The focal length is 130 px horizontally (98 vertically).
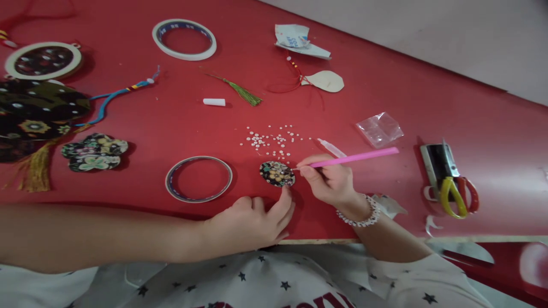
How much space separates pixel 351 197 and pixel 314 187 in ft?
0.183

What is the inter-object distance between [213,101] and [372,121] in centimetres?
31.9

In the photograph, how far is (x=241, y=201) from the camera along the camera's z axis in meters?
0.174

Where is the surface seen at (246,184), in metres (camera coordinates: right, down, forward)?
(-0.033, 0.063, 0.208)

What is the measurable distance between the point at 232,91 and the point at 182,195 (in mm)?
227

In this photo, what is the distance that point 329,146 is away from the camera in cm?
24.9

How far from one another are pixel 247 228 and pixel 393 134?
1.199 feet

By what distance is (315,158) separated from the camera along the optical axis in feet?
0.578

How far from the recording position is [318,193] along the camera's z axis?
17.9 centimetres

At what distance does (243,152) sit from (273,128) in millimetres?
76

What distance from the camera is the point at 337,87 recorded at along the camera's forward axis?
28.2 centimetres

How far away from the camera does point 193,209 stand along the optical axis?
0.620ft

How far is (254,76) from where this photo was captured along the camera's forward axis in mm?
240

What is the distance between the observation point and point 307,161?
7.16 inches

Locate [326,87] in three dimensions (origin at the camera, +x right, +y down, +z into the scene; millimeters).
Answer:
(120, -181, 277)

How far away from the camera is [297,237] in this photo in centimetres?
21.9

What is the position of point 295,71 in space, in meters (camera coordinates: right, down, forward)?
(0.053, -0.212, 0.263)

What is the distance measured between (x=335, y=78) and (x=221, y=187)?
36.0 centimetres
